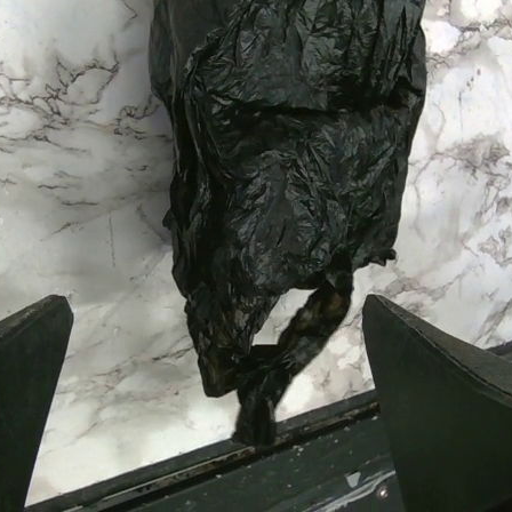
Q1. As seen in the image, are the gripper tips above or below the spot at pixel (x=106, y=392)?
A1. above

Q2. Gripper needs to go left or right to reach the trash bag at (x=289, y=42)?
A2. right

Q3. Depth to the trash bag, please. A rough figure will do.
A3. 23 cm

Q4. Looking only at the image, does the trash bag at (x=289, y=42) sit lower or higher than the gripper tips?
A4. higher

